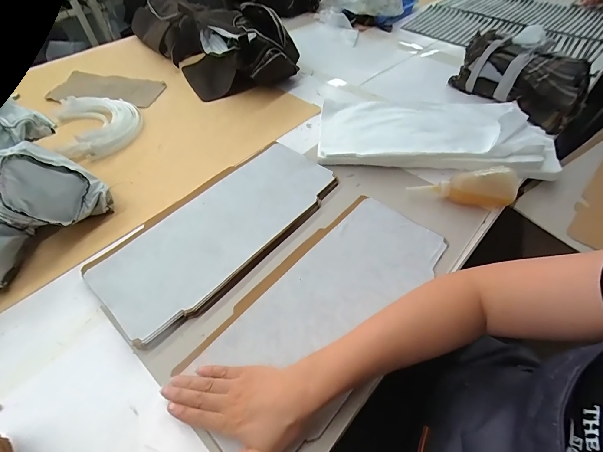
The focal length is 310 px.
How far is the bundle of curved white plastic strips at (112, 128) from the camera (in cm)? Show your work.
Edge pixels: (56, 116), (142, 117)
Actual size: about 20.3 cm
Apparent size = sqrt((142 - 56)^2 + (117 - 116)^2) = 86 px
Depth = focal length * actual size / apparent size = 310 * 20.3 / 86 = 73.2 cm
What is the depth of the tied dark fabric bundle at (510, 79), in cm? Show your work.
Edge pixels: (467, 45), (585, 101)
Actual size: about 31.6 cm
Apparent size = sqrt((585 - 467)^2 + (101 - 45)^2) = 131 px
Depth = focal length * actual size / apparent size = 310 * 31.6 / 131 = 74.8 cm
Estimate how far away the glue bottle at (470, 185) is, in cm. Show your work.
Edge pixels: (408, 189), (515, 171)
Actual size: about 19.5 cm
Apparent size = sqrt((515 - 408)^2 + (189 - 171)^2) = 109 px
Depth = focal length * actual size / apparent size = 310 * 19.5 / 109 = 55.5 cm
